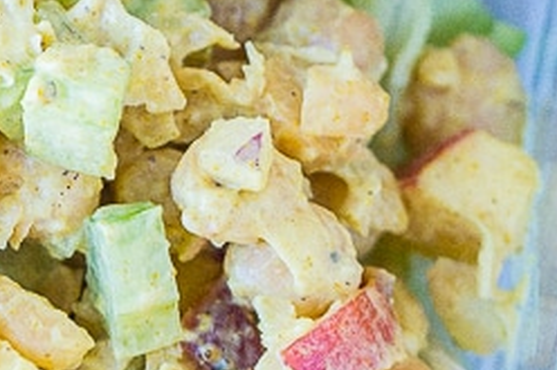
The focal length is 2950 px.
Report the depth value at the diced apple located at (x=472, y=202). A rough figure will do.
around 29 cm
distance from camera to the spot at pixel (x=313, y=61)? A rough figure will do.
around 28 cm
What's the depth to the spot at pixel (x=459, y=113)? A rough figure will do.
around 29 cm
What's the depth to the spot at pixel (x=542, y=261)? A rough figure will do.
around 30 cm
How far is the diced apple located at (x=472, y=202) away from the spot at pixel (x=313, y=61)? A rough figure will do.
around 2 cm
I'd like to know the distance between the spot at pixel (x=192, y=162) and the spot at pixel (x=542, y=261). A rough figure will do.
around 4 cm
